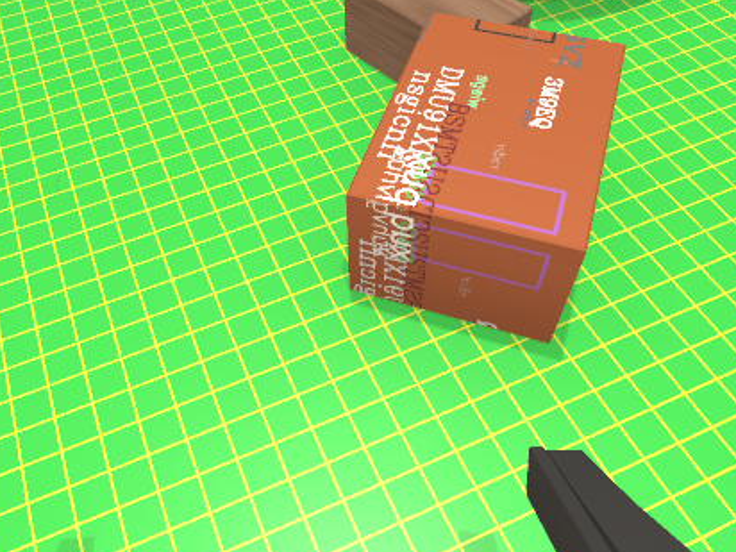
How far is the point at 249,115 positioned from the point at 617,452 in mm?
183

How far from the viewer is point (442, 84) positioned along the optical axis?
0.221 meters

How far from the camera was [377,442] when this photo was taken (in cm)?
20.2

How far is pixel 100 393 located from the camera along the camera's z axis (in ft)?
0.690

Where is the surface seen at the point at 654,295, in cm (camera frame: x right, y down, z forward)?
(9.1, 0.6, 23.2)

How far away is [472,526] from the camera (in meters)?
0.189

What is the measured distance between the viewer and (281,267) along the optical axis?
23.8 cm

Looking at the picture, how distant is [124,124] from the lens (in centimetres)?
28.1

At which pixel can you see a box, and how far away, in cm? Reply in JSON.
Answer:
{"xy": [485, 174], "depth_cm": 19.8}

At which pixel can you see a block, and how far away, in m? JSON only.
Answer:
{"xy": [406, 0], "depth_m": 0.270}

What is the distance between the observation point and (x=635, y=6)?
32.4cm

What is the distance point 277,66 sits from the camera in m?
0.301

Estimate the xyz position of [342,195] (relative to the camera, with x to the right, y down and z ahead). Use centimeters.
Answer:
(-1.0, -2.9, 25.7)
